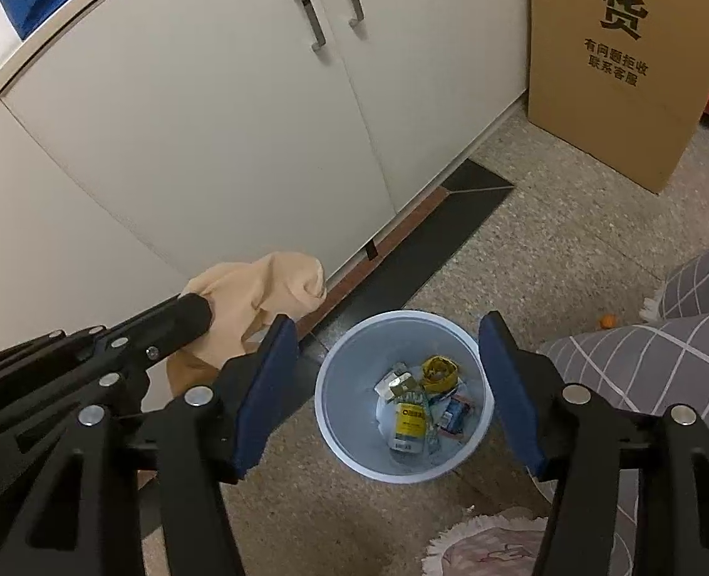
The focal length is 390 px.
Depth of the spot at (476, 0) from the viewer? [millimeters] 544 mm
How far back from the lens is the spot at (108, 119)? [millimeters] 332 mm
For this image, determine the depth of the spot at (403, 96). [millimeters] 612 mm
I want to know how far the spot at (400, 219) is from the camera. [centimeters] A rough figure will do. 88 cm
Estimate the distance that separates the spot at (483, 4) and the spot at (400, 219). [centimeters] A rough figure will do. 51 cm
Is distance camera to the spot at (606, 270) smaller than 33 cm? No
